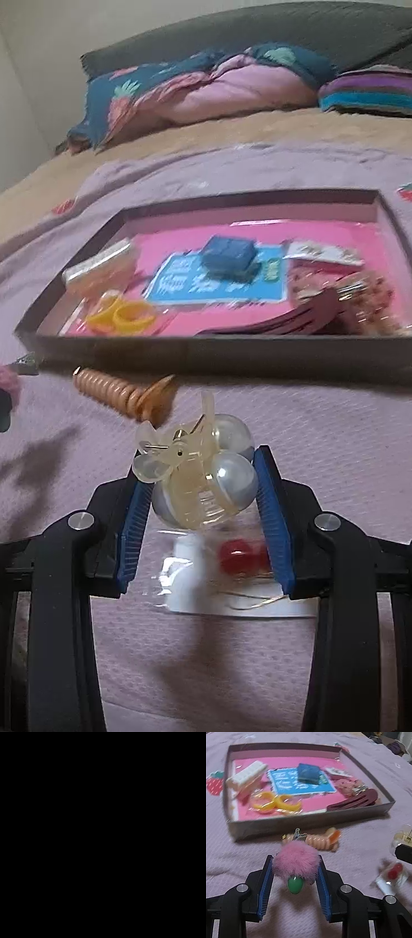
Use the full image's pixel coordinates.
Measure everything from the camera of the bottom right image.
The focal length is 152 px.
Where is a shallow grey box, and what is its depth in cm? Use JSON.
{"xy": [311, 824], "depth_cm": 20.6}
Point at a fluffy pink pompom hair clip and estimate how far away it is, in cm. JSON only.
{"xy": [295, 864], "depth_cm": 9.8}
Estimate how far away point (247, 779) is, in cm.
21.1
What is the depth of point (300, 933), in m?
0.129
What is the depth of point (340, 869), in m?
0.186
